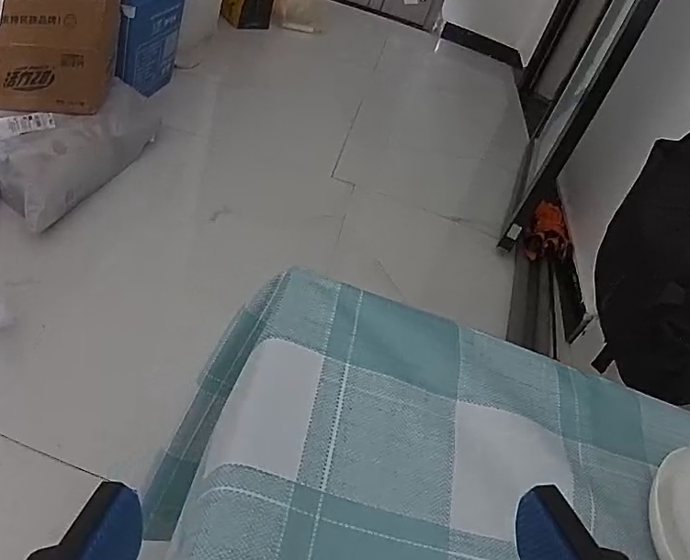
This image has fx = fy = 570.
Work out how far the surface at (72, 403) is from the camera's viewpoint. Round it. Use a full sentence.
The z-distance from the camera to the surface at (72, 403) is 65 cm.
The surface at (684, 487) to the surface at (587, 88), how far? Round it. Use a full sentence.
The surface at (684, 487) and the surface at (587, 88) sit about 89 cm from each other.
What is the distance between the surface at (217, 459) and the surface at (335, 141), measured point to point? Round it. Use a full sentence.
Going straight from the surface at (217, 459) to the surface at (335, 141) covers 115 cm.
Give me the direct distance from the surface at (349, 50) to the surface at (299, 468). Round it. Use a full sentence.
The real-world distance between the surface at (349, 50) and the surface at (299, 468) is approximately 181 cm.
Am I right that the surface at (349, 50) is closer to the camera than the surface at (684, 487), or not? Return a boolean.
false
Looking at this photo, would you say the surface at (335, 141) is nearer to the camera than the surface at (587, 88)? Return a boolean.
false
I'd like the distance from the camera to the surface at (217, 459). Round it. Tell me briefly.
The camera depth at the surface at (217, 459) is 23 cm.
